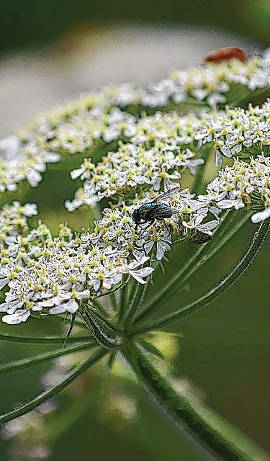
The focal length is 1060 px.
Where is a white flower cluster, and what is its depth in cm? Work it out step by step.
Location: (157, 229)
Opposite edges: (81, 238), (219, 212)
Span in pixels = √((219 − 81)² + (238 − 212)²) = 140 px
Real span ≈ 2.5 cm
Depth = focal length × real span ÷ span in pixels = 1060 × 2.5 ÷ 140 = 18.9 cm
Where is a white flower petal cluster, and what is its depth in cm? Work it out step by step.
Location: (131, 171)
Opposite edges: (65, 203), (194, 154)
Span in pixels = √((194 − 65)² + (203 − 154)²) = 138 px
Real span ≈ 2.8 cm
Depth = focal length × real span ÷ span in pixels = 1060 × 2.8 ÷ 138 = 21.5 cm
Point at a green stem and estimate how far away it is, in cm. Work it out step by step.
Location: (218, 287)
Opposite edges: (133, 333), (268, 226)
Span in pixels = √((268 − 133)² + (333 − 226)²) = 172 px
Real span ≈ 3.1 cm
Depth = focal length × real span ÷ span in pixels = 1060 × 3.1 ÷ 172 = 19.1 cm
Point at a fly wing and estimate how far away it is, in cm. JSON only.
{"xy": [167, 194], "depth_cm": 19.5}
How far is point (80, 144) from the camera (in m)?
0.24
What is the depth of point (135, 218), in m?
0.19
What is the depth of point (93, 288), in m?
0.18
